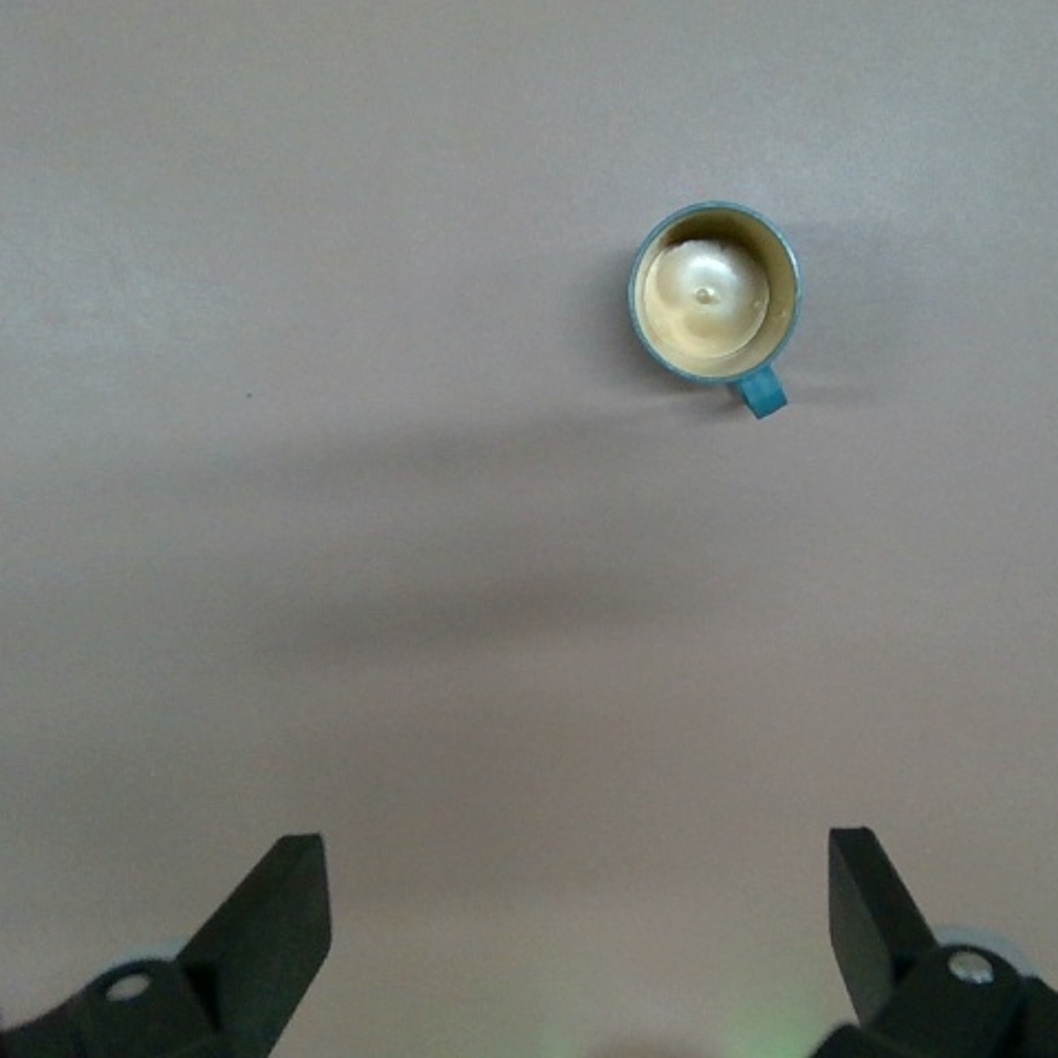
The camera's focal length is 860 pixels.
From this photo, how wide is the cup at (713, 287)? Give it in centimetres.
Roughly 9.1 centimeters.
